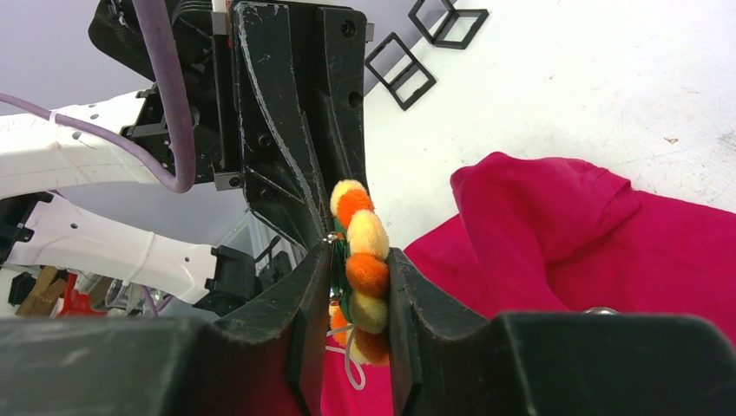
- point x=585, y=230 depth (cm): 31.8
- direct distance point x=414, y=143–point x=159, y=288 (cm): 39.5
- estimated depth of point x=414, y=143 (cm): 56.5
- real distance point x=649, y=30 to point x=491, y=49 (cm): 19.3
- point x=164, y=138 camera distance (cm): 27.4
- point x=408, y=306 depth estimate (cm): 8.5
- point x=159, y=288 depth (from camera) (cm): 45.9
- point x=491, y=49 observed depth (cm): 54.4
